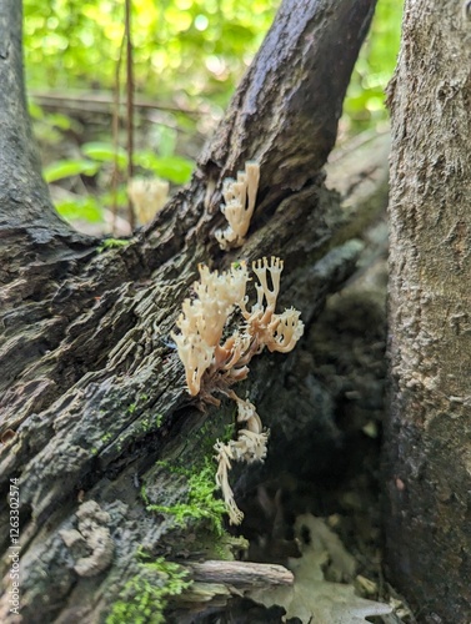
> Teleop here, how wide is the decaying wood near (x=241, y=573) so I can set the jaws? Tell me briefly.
Approximately 0.5 inches.
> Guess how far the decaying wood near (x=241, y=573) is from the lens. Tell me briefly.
The decaying wood near (x=241, y=573) sits about 15.7 inches away.
